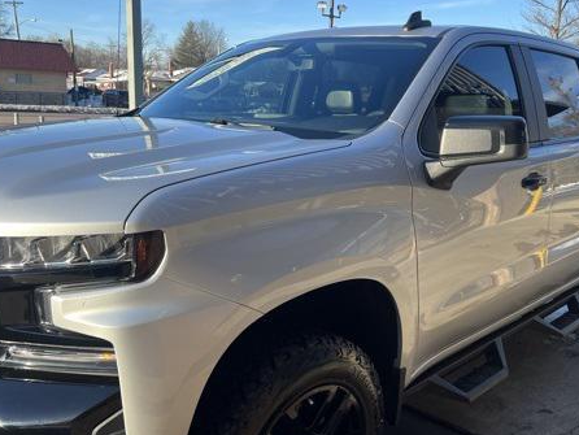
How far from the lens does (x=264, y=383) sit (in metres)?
1.95

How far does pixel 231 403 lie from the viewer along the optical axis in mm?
1911

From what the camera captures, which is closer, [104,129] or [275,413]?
[275,413]

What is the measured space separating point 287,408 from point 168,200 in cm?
77

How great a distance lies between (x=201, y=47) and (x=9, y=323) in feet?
243

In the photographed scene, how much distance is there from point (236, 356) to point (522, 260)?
1732 millimetres

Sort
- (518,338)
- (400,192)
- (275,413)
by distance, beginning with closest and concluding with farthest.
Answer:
(275,413)
(400,192)
(518,338)

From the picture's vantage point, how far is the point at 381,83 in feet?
9.25

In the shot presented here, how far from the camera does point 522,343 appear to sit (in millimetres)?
4579

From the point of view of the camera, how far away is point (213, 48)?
7127cm

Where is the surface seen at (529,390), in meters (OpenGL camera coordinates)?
(1.41, -1.01, -3.83)

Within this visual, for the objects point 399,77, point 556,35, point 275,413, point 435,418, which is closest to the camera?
point 275,413

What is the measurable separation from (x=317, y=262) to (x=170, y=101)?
1694 mm

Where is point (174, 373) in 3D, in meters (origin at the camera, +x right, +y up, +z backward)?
(-0.29, -0.39, -1.70)

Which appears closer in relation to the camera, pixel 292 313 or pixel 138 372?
pixel 138 372

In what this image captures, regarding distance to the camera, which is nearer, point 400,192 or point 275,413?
point 275,413

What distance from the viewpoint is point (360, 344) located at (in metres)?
2.52

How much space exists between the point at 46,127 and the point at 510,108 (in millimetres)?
2124

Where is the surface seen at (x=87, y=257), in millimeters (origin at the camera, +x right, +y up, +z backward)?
(-497, -100, -1694)

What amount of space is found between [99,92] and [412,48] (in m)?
63.3

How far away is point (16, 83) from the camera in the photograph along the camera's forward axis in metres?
55.1

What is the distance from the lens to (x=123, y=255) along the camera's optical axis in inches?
66.5

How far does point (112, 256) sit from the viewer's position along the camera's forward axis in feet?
5.56
